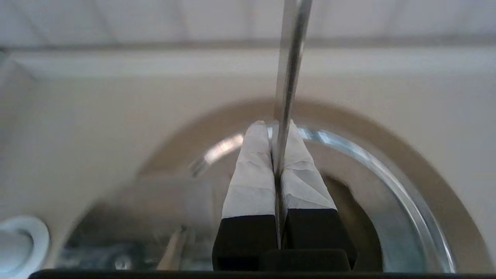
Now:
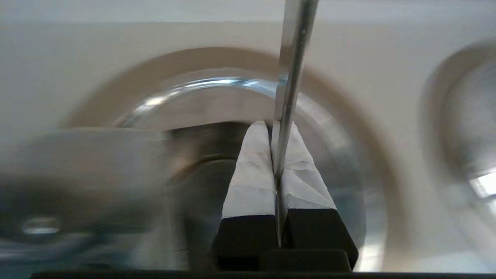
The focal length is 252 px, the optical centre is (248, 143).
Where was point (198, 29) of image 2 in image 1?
[256, 80]
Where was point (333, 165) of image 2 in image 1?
[396, 220]
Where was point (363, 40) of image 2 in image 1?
[422, 87]
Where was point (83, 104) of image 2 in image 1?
[154, 150]
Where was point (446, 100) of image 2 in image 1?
out of view
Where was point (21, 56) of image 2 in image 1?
[108, 107]
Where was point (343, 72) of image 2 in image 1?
[402, 120]
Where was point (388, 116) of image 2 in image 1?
[457, 168]
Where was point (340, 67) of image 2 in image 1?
[398, 115]
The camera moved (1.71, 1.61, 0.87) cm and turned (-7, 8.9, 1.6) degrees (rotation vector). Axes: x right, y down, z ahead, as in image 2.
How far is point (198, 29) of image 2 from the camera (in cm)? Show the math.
In image 1: (256, 80)
Lens distortion: small
Corrected for the turn = (256, 80) rotated by (7, -8.9, -1.6) degrees = (214, 46)
Shift in y = 46 - 29 = 17 px
Pixels from centre = 46 - 143 = -97 px
Depth = (focal length * move down - pixels from centre * move ahead) / shift = (252 * 1.61 - (-97) * 0.87) / 17 = (405.72 - (-84.39)) / 17 = 490.11 / 17 = 28.8 cm
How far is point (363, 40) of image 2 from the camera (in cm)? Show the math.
In image 1: (422, 87)
Lens distortion: small
Corrected for the turn = (422, 87) rotated by (7, -8.9, -1.6) degrees = (372, 56)
Shift in y = 56 - 40 = 16 px
Pixels from centre = 56 - 143 = -87 px
Depth = (focal length * move down - pixels from centre * move ahead) / shift = (252 * 1.61 - (-87) * 0.87) / 16 = (405.72 - (-75.69)) / 16 = 481.41 / 16 = 30.1 cm
